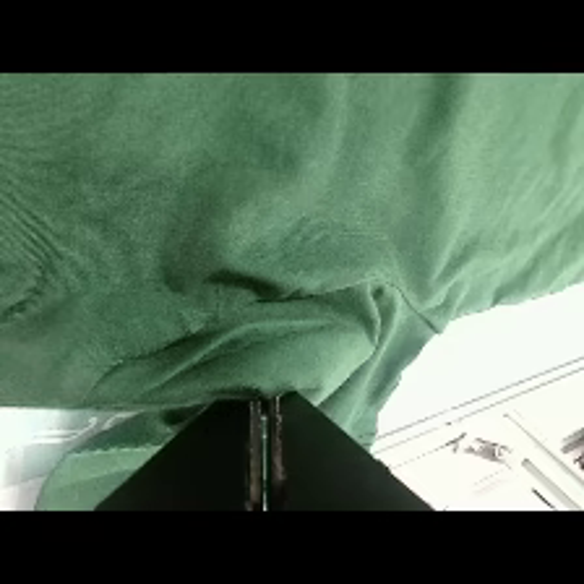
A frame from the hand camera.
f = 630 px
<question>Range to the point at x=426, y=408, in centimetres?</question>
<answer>roughly 34.0 centimetres</answer>
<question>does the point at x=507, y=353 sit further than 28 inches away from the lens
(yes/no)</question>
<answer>no</answer>
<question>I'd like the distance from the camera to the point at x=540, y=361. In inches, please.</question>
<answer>roughly 15.5 inches</answer>
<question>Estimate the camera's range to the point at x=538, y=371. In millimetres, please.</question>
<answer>roughly 402 millimetres</answer>
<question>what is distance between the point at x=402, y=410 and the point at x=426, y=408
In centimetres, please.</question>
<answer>roughly 2.1 centimetres</answer>
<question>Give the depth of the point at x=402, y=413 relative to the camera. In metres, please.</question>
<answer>roughly 0.329 metres</answer>
